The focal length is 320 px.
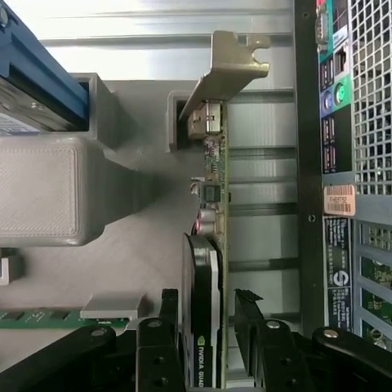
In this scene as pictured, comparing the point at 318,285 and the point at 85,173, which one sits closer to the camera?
the point at 85,173

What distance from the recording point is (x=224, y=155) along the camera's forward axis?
0.141m

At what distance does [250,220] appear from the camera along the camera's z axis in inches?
9.02

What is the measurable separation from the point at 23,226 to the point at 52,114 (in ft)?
0.280

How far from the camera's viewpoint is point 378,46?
0.149 m

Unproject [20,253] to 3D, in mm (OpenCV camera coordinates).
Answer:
(-120, 40, 218)

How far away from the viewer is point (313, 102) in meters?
0.209

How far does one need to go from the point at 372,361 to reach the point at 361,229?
137 millimetres

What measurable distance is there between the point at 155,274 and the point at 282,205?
102mm

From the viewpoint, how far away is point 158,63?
225 mm

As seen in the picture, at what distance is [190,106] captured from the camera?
153 millimetres

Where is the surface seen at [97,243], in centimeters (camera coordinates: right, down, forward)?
(-6.8, 3.3, 22.1)

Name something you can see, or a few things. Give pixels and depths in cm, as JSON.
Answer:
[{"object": "gray holder", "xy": [93, 196], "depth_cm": 8.6}, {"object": "gpu", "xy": [210, 237], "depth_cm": 15.5}]

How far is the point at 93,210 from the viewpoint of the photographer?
0.283ft

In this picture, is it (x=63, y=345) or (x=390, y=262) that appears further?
(x=390, y=262)

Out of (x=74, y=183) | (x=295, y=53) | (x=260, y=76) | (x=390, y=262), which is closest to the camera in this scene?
(x=74, y=183)

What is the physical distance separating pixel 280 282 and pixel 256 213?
2.06 inches

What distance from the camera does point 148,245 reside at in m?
0.223
